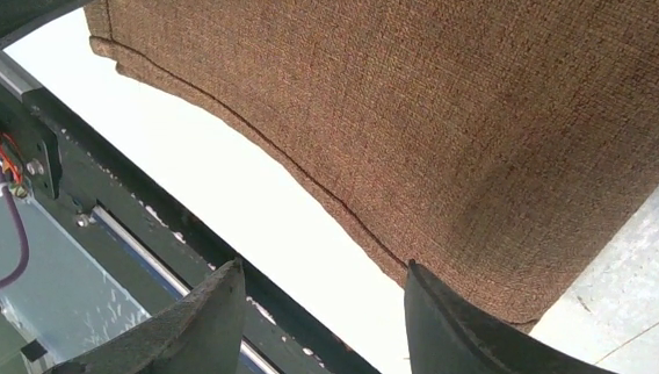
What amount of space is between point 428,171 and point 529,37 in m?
0.053

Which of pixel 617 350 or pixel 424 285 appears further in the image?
pixel 617 350

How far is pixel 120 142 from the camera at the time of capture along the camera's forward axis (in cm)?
32.1

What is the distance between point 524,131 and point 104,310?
45.1cm

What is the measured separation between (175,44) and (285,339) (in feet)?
0.582

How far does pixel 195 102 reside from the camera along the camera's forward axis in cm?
24.3

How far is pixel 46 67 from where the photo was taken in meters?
0.338

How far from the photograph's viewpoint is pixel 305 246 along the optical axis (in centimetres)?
25.3

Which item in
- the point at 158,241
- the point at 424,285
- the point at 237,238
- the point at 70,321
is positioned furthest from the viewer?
the point at 70,321

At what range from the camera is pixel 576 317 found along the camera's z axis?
17.5 cm

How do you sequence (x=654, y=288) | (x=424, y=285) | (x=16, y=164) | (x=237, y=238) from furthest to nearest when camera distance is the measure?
(x=16, y=164), (x=237, y=238), (x=654, y=288), (x=424, y=285)

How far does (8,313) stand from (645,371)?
85.6cm

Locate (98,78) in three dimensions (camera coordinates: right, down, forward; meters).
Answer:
(-0.139, -0.065, 0.302)

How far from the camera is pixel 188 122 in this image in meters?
0.267

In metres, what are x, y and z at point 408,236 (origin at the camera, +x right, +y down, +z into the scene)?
(0.029, 0.018, 0.183)

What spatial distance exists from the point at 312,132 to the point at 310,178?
0.021m

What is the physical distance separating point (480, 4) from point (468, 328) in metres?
0.087

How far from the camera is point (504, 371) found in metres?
0.072

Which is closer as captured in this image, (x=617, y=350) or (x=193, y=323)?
(x=193, y=323)

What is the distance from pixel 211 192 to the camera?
0.282 m

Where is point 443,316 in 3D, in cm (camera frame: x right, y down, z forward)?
(2.3, 2.6, 10.0)

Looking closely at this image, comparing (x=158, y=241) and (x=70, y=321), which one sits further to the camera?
(x=70, y=321)

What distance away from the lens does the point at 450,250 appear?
0.555 ft
